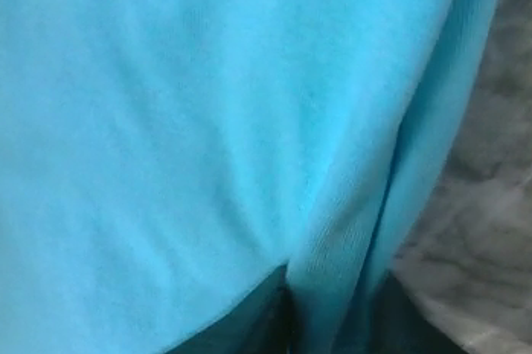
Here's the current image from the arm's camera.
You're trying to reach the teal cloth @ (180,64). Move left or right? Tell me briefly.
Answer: The teal cloth @ (180,64) lies to the gripper's left.
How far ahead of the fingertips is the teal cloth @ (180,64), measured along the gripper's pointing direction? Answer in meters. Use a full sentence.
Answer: Projected onto the approach axis, the distance from the fingertips to the teal cloth @ (180,64) comes to 0.026 m.
